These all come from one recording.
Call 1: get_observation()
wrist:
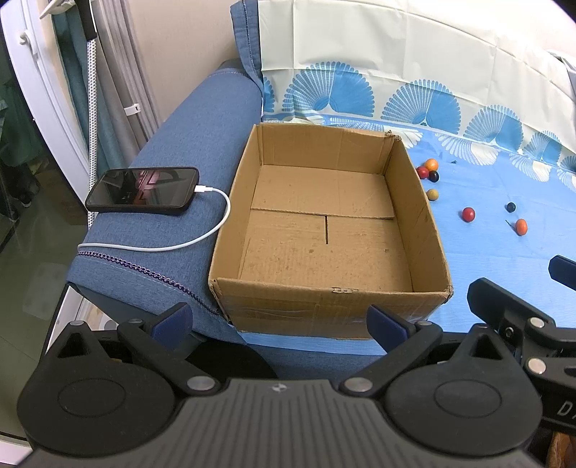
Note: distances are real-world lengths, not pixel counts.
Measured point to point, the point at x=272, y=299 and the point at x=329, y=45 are 0.671 m apart.
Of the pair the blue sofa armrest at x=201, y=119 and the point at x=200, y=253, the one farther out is the blue sofa armrest at x=201, y=119.
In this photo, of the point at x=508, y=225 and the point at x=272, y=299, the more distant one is the point at x=508, y=225.
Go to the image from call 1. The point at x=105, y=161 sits 0.730 m from the camera.
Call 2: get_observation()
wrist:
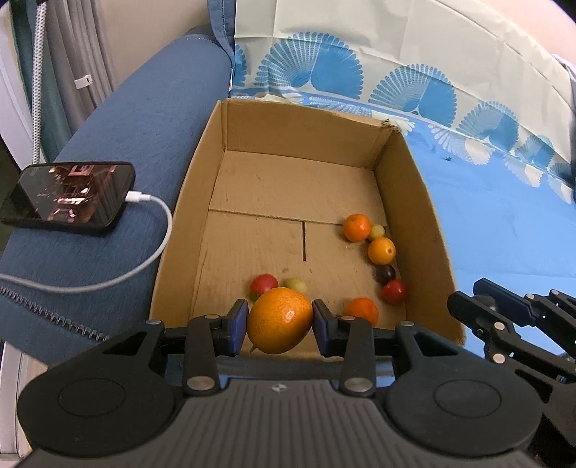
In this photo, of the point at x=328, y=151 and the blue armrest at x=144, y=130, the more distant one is the point at x=328, y=151.
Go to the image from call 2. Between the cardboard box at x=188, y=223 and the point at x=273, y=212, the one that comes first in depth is the cardboard box at x=188, y=223.
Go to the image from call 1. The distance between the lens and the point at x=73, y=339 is 0.070 m.
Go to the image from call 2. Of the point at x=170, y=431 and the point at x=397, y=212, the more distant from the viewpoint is the point at x=397, y=212.
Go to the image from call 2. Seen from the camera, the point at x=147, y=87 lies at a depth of 0.331 m.
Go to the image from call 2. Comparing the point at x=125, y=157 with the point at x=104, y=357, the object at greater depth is the point at x=125, y=157.
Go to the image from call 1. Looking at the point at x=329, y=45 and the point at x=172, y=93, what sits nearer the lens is the point at x=329, y=45.
